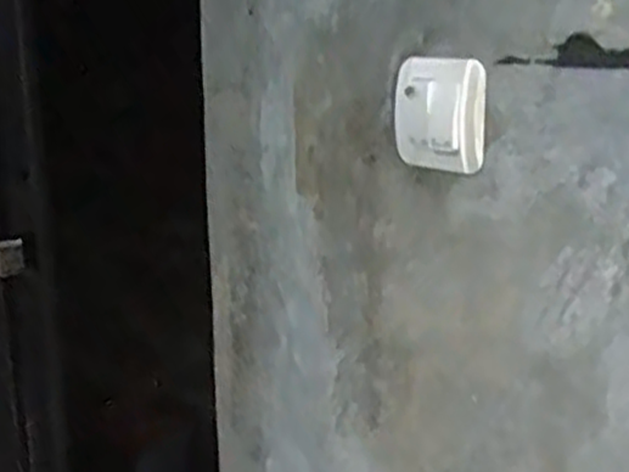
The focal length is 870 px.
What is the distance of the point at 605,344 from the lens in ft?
1.866

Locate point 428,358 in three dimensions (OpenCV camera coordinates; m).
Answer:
(0.091, 0.097, 0.700)

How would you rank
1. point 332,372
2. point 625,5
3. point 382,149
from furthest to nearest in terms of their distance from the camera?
point 332,372 > point 382,149 > point 625,5

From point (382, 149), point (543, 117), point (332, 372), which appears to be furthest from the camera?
point (332, 372)

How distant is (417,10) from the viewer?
67.2cm

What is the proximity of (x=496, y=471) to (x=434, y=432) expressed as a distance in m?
0.067

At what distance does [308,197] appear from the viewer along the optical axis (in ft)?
2.667

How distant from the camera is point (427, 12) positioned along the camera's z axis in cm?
66.2

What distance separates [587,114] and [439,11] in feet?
0.503

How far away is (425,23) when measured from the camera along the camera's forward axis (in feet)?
2.184

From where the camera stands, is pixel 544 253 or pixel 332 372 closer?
pixel 544 253

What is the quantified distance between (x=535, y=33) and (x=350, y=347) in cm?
32.7

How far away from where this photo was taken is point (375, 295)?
747 millimetres

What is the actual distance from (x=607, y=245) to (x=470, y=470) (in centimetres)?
22.3

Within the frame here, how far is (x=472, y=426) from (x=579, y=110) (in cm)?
25.2

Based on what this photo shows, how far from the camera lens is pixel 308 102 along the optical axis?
803mm

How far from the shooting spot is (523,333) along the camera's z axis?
0.622 m

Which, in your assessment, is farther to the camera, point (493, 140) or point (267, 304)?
point (267, 304)

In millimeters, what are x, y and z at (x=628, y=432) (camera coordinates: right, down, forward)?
(198, 124, 560)

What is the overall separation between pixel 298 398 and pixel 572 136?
42.0 centimetres

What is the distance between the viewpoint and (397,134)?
68.0 cm

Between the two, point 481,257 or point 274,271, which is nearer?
point 481,257

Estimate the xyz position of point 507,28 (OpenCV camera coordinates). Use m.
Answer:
(0.130, -0.140, 0.596)
